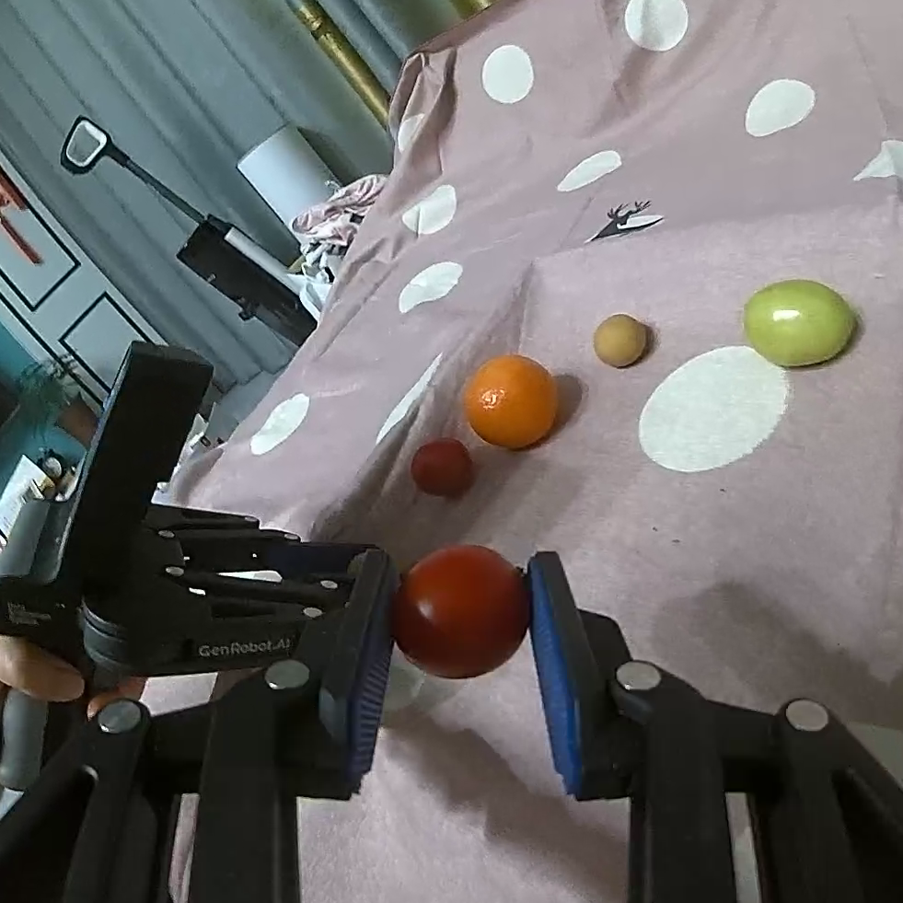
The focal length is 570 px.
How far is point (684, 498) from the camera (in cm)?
20.3
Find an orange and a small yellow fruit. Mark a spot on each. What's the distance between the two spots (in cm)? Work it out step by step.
Orange: at (512, 392), depth ≈ 26.3 cm
Small yellow fruit: at (619, 338), depth ≈ 26.9 cm
Offset in the image plane ≈ 6.1 cm
Depth offset = 26.9 - 26.3 = 0.6 cm
Straight-line distance = √(offset in the image plane² + depth offset²) = √(6.1² + 0.6²) = 6.1 cm
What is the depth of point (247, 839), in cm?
4.7
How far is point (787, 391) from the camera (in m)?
0.203
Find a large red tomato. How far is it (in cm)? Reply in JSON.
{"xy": [461, 612], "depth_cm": 10.4}
